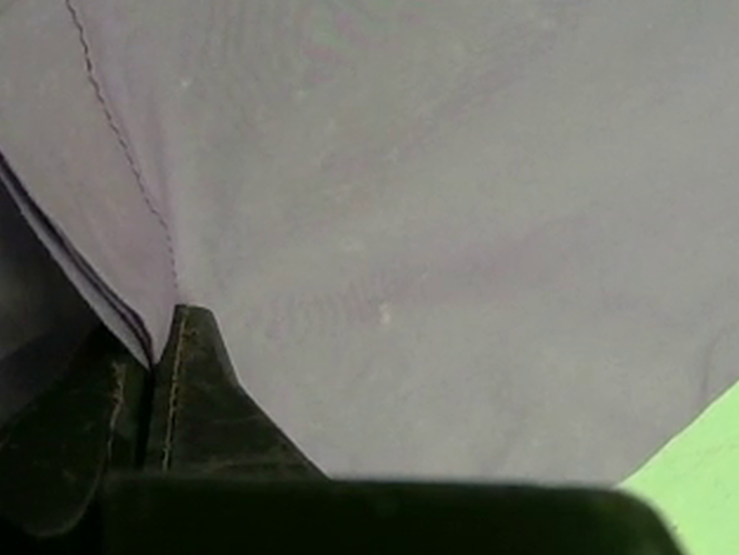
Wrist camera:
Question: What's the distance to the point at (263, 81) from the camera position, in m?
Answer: around 0.156 metres

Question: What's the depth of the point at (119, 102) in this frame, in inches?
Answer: around 5.4 inches

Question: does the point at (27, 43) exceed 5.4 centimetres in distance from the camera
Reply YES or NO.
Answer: YES

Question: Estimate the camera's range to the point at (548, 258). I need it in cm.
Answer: around 22.5 centimetres

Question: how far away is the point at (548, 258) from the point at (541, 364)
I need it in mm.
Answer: around 32 millimetres

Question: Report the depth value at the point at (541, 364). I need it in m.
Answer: around 0.243 metres

